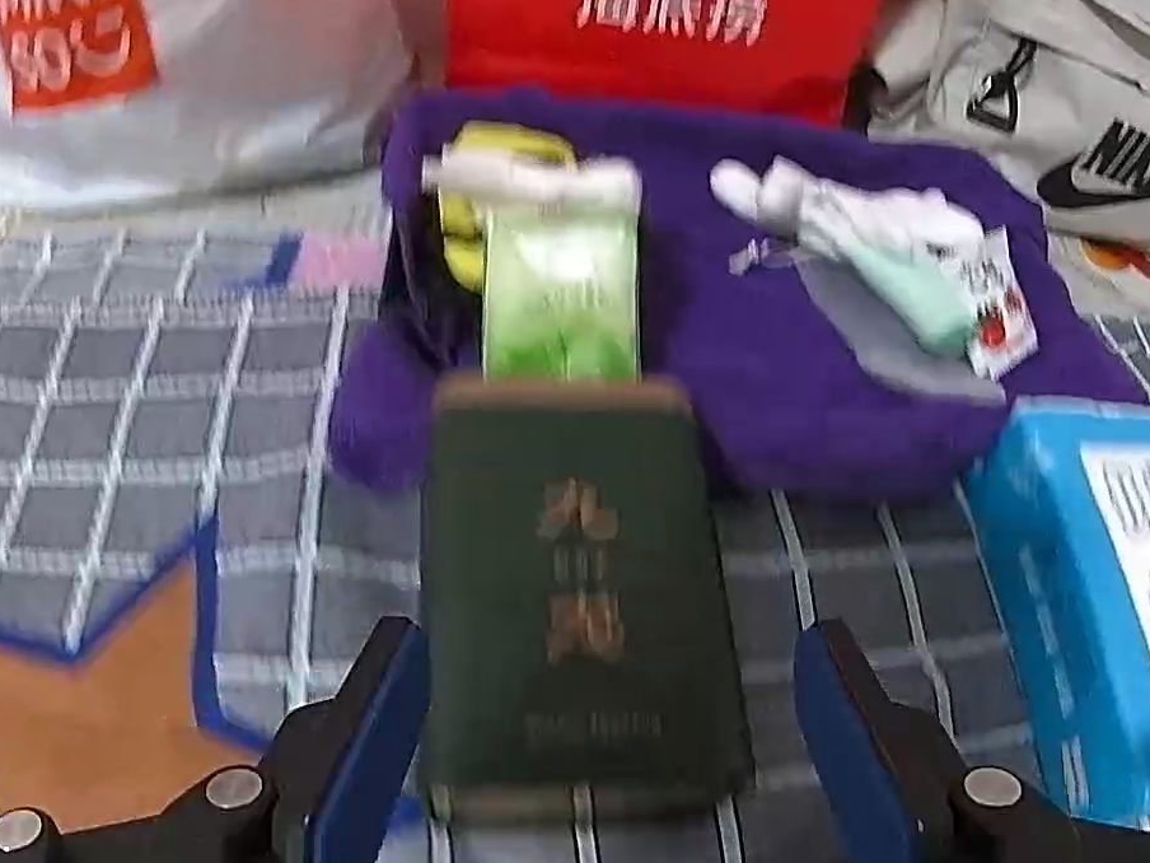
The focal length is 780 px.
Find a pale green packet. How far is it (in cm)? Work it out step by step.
Pixel: (557, 266)
Edge pixels: (485, 291), (636, 295)
Size in the image = sqrt((636 - 485)^2 + (295 - 291)^2) = 151 px
Physical size ≈ 5.3 cm
Depth = focal length * physical size / size in the image = 780 * 5.3 / 151 = 27.4 cm
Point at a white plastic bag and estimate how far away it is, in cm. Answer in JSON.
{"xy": [154, 3], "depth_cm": 23.2}
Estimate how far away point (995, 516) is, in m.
0.280
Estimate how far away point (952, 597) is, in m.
0.275
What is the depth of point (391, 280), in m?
0.283
